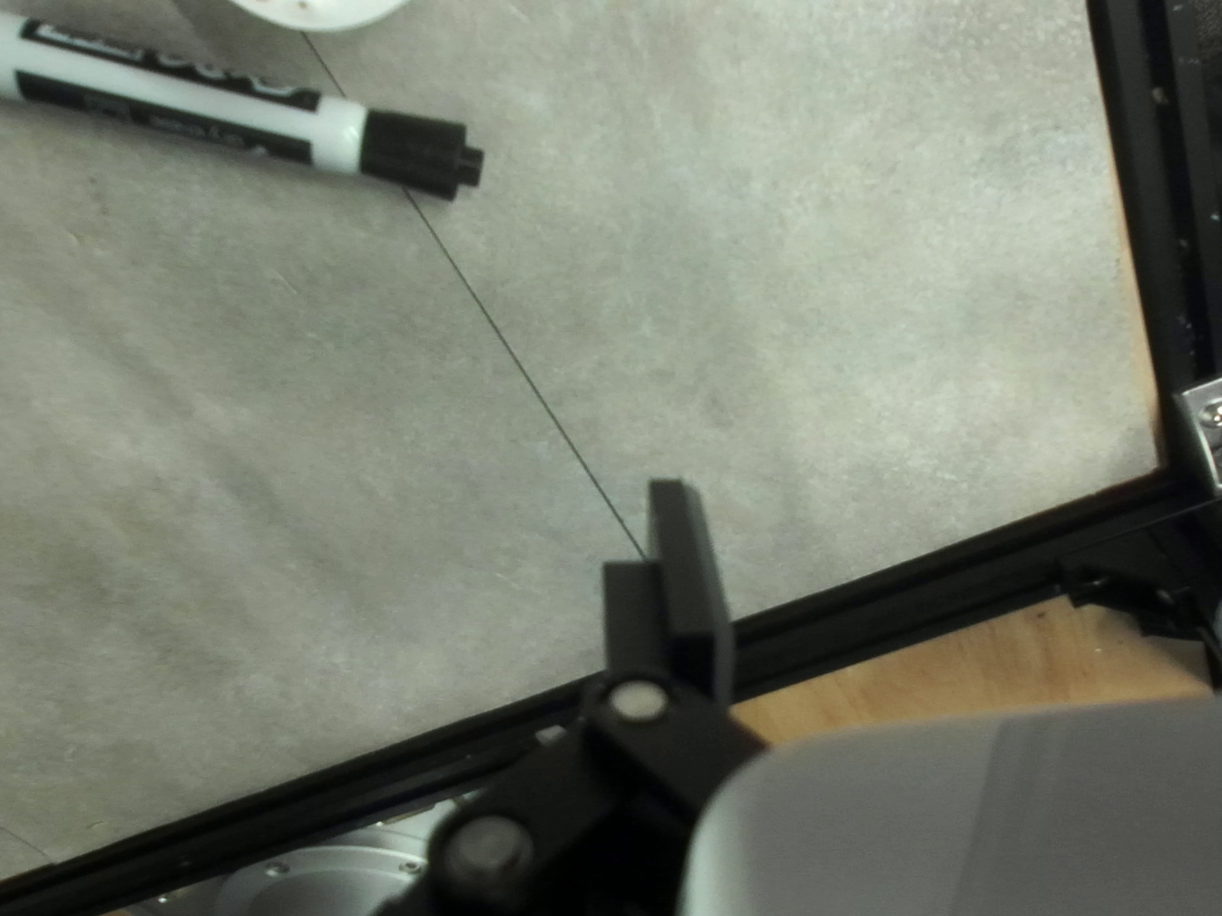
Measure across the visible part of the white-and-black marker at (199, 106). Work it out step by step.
True size ~ 1.5 cm
Edges: (192, 138), (209, 69)
Size in pixels = sqrt((209 - 192)**2 + (138 - 69)**2) = 71 px
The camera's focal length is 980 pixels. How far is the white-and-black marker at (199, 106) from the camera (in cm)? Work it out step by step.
Distance = focal length * true size / size in pixels = 980 * 1.5 / 71 = 20.7 cm
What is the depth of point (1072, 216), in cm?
25.1
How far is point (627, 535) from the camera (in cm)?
30.5
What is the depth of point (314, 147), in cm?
21.4
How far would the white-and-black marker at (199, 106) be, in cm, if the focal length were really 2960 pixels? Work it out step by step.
Distance = focal length * true size / size in pixels = 2960 * 1.5 / 71 = 62.5 cm
